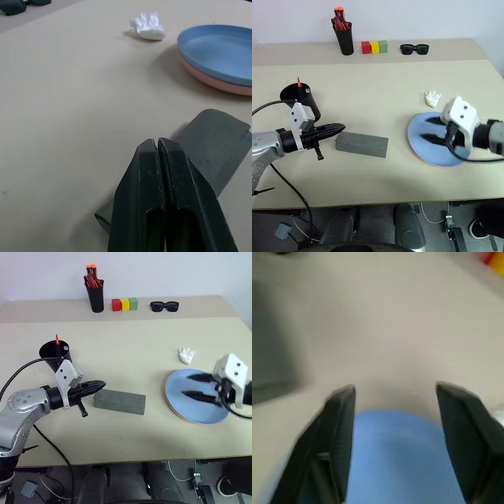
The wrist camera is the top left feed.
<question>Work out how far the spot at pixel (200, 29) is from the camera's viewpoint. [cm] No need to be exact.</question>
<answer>approximately 36 cm</answer>
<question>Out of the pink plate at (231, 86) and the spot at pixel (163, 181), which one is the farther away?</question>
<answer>the pink plate at (231, 86)</answer>
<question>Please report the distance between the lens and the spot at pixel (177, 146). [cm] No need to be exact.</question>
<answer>approximately 8 cm</answer>
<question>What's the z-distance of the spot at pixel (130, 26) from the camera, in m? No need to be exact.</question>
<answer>approximately 0.41 m</answer>
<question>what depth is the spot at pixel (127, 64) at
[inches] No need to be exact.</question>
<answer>approximately 13 in</answer>
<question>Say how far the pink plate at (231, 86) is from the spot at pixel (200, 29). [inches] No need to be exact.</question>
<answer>approximately 6 in</answer>
